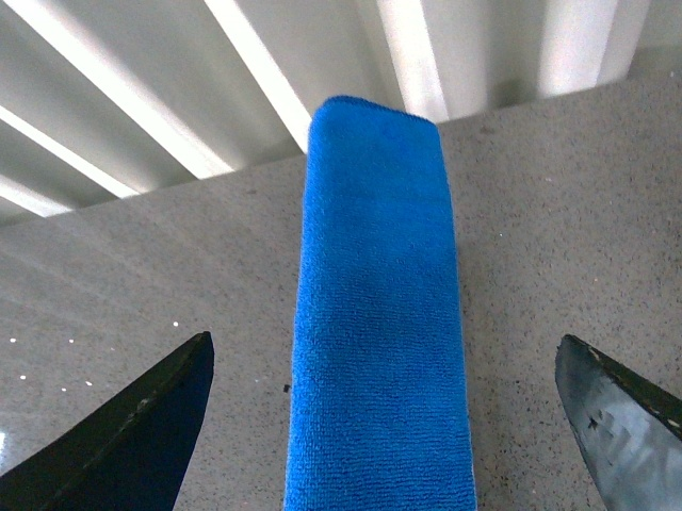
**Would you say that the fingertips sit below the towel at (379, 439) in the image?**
no

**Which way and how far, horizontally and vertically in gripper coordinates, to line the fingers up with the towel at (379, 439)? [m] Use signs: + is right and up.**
0.011, -0.118

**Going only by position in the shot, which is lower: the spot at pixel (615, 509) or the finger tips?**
the spot at pixel (615, 509)

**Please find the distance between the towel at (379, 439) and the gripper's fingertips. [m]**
0.136

